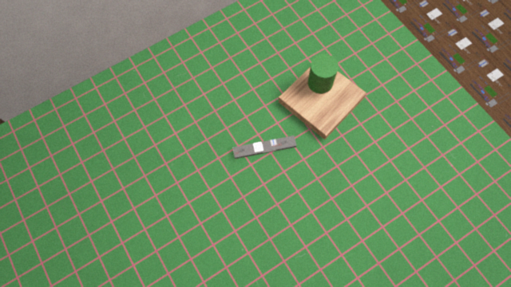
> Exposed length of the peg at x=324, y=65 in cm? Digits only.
4.4
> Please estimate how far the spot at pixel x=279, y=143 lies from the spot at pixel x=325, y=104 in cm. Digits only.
8.2
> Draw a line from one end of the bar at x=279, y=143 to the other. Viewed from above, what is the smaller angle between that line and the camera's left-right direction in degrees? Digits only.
11
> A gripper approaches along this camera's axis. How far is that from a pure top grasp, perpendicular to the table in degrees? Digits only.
21
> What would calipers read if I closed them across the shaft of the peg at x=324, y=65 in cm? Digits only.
3.5
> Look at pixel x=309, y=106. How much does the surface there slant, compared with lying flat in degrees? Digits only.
0
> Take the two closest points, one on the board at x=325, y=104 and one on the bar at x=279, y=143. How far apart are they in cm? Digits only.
2.5
